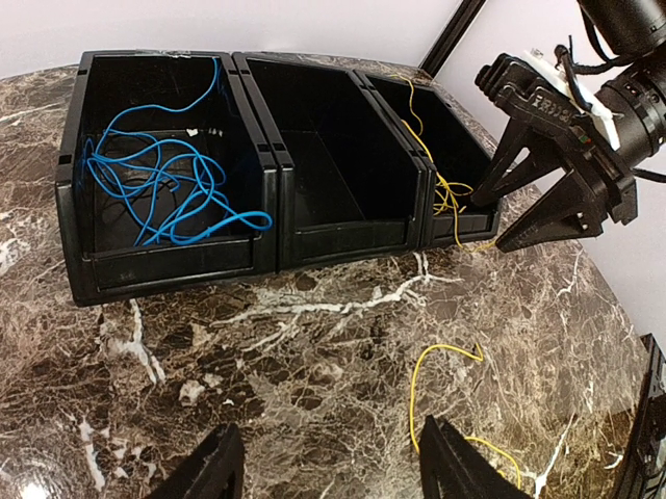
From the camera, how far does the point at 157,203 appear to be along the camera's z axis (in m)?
0.238

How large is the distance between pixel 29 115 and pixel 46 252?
0.162m

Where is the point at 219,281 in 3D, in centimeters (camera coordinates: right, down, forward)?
(-6.0, 1.7, 19.9)

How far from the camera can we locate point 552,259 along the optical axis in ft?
1.395

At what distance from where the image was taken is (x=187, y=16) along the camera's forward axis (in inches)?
14.29

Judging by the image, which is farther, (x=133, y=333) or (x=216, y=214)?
(x=216, y=214)

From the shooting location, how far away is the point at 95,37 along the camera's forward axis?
1.018 ft

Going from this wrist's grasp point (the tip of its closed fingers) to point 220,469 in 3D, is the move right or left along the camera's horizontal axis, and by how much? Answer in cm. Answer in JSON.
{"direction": "left", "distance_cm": 2.6}

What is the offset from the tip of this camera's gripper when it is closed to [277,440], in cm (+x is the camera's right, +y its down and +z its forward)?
(-3.0, 5.6, 9.3)

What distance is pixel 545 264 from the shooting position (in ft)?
1.340

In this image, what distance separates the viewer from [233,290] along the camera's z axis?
231 millimetres

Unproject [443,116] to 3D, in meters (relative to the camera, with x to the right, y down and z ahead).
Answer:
(0.128, -0.144, 0.351)

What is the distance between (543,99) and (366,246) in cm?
15.4

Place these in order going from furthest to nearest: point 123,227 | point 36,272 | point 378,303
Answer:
point 378,303 > point 123,227 > point 36,272

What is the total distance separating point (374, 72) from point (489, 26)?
0.309 metres

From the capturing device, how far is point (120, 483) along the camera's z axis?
13.8cm

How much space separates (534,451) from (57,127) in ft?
1.669

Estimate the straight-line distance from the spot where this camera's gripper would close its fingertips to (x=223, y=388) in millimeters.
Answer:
120

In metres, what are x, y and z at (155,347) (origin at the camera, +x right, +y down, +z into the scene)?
(-0.099, 0.057, 0.189)

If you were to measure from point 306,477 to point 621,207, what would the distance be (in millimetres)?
250

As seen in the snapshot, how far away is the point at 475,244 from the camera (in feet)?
1.197

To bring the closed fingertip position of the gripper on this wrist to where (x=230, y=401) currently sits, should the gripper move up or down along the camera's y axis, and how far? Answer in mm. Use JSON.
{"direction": "down", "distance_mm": 33}

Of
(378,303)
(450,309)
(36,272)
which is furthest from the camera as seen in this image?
(450,309)

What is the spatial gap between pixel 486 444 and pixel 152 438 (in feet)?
0.774

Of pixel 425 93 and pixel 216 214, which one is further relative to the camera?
pixel 425 93

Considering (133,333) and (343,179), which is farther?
(343,179)

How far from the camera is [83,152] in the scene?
0.183 meters
